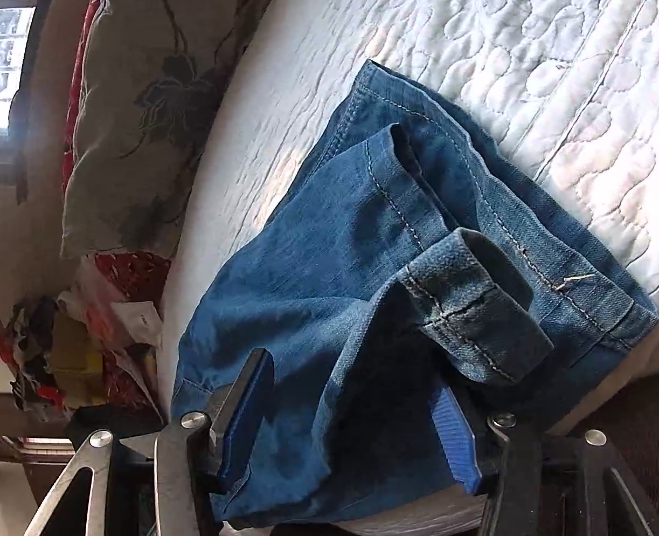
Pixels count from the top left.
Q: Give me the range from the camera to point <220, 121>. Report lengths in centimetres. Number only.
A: 44.2
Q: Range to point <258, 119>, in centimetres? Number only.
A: 31.5
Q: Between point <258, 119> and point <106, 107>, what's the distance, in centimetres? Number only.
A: 28.9
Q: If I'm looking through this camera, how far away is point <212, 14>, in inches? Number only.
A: 13.3
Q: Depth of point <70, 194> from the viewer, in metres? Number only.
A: 0.451
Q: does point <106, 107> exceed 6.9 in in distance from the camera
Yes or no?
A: yes
